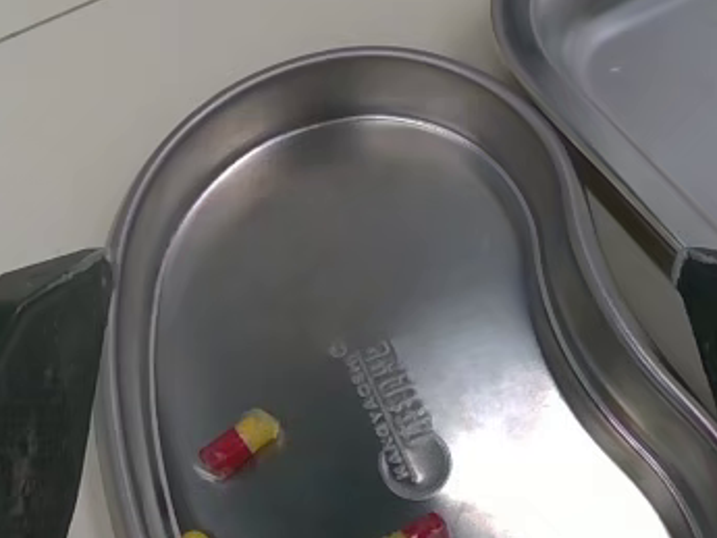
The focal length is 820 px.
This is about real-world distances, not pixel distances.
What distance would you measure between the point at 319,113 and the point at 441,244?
0.156 feet

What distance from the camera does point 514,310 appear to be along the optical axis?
185 millimetres

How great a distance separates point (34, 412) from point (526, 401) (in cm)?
12.1

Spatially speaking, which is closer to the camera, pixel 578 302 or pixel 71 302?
pixel 71 302

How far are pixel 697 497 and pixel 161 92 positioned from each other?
0.164 metres

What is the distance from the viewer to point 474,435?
17.3cm

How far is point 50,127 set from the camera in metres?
0.219

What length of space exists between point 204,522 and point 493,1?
5.67 inches

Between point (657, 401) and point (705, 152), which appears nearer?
point (657, 401)

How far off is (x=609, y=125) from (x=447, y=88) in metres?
0.041

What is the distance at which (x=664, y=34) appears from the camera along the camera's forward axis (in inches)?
9.25

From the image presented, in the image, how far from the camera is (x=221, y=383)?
180 mm

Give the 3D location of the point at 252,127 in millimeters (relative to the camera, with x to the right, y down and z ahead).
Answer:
(-27, -35, 201)

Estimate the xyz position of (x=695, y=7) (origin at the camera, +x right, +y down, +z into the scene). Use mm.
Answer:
(100, -78, 241)

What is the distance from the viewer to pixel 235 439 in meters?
0.171

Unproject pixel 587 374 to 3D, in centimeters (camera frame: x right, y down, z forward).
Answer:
(4.8, 2.2, 17.6)

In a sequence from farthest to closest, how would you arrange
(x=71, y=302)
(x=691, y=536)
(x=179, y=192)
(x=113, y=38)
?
(x=113, y=38)
(x=179, y=192)
(x=691, y=536)
(x=71, y=302)

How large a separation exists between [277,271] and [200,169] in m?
0.031

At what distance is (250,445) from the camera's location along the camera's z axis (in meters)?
0.171

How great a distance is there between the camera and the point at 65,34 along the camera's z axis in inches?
9.33

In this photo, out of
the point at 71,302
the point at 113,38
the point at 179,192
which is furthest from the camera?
the point at 113,38

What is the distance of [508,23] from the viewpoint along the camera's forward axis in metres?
0.206

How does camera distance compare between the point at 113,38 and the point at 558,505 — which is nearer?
the point at 558,505
